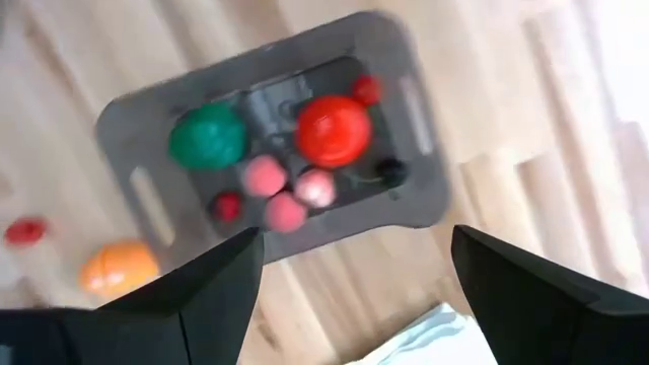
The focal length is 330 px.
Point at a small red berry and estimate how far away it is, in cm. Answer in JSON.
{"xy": [25, 231], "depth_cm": 27.1}
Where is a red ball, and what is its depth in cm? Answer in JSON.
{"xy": [335, 125], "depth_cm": 23.3}
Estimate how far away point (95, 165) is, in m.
0.276
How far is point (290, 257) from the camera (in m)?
0.302
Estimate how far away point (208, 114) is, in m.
0.231
